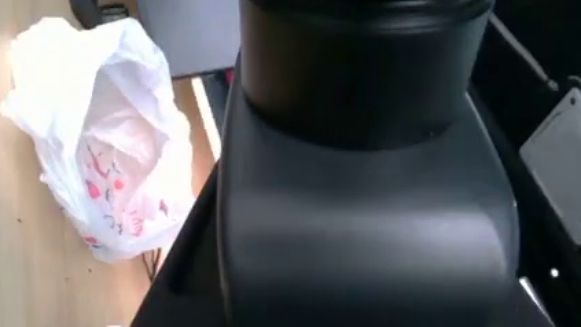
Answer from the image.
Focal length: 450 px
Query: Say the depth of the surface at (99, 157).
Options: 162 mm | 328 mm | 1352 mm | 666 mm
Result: 666 mm
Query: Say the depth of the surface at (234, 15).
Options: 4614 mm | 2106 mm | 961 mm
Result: 961 mm
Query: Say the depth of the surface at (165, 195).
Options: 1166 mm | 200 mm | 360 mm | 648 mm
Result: 648 mm
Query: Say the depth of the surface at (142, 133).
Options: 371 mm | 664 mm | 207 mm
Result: 664 mm
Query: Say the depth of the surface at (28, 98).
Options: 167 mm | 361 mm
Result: 361 mm
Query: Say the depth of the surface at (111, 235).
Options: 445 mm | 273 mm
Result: 445 mm
